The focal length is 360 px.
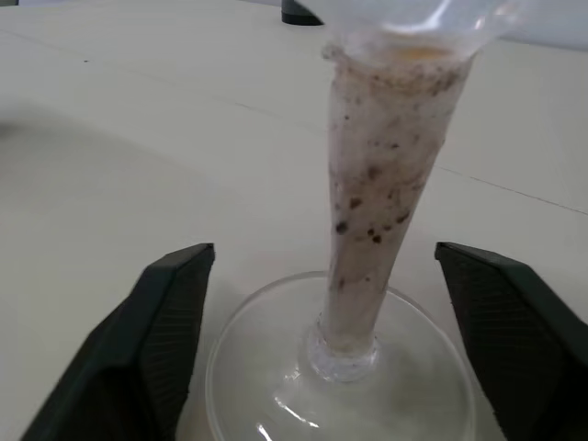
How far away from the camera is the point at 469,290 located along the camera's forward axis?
83 mm

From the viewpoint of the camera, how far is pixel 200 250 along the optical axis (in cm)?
8.8

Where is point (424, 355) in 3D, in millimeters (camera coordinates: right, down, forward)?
(39, 39, 105)

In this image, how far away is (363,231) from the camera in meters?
0.066

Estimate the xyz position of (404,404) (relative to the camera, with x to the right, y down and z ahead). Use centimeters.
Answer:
(3.0, 4.8, 9.5)

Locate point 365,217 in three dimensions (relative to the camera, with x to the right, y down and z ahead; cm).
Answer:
(1.3, -0.1, 6.4)

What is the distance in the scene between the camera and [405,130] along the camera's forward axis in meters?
0.057

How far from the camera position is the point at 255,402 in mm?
95

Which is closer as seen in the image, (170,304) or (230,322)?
(170,304)

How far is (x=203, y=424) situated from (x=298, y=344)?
3.3cm

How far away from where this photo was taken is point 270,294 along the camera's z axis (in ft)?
0.400

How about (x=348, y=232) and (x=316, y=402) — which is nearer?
(x=348, y=232)

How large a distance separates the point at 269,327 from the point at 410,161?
7.3cm

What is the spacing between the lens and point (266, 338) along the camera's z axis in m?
0.110

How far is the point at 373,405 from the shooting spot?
95 millimetres

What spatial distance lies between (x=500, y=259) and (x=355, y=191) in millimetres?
41

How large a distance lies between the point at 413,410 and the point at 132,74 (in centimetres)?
32.5

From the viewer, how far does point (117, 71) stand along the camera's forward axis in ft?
1.040

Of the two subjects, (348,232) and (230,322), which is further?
(230,322)
